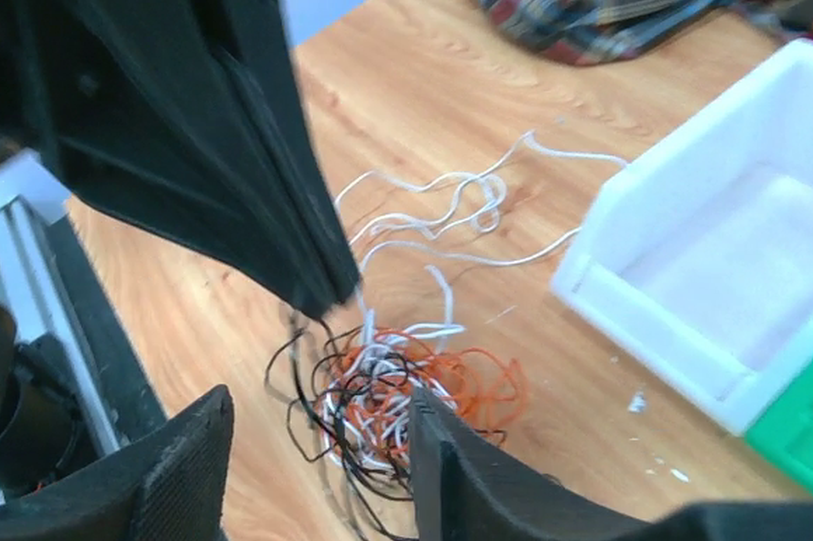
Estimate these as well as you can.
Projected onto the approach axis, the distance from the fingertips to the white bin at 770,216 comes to 0.197 metres.
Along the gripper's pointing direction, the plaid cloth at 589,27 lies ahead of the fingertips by 0.392 metres.
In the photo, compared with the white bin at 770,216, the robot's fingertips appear lower.
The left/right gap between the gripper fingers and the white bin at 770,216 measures 0.257 metres right.
